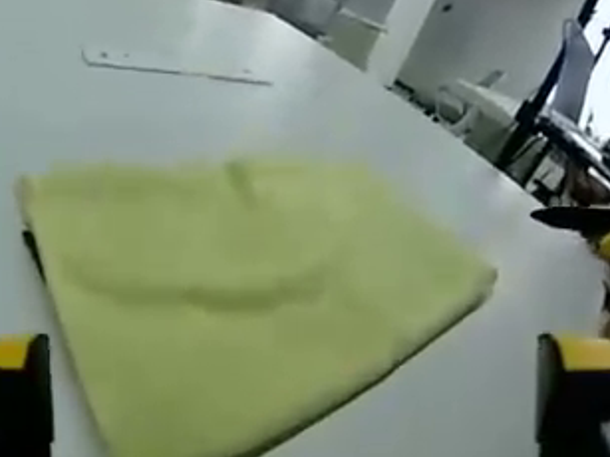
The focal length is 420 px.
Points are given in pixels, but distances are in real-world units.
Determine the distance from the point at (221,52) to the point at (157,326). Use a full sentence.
A string stretched from the point at (221,52) to the point at (157,326) would measure 57.9 centimeters.

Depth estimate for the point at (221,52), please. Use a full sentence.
The distance from the camera to the point at (221,52) comes out to 66.6 centimeters.

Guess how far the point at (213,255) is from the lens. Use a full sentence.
The photo places the point at (213,255) at a depth of 27.6 centimeters.

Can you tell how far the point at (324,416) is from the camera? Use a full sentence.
The distance from the camera to the point at (324,416) comes out to 22.1 centimeters.

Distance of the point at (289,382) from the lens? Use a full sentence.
Judging by eye, the point at (289,382) is 22.4 centimeters from the camera.

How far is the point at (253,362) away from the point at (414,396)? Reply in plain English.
Straight-line distance, the point at (253,362) to the point at (414,396): 10.9 centimeters.

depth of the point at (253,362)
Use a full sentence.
Seen from the camera, the point at (253,362) lies at a depth of 22.5 centimeters.

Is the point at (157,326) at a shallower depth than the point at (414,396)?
Yes.

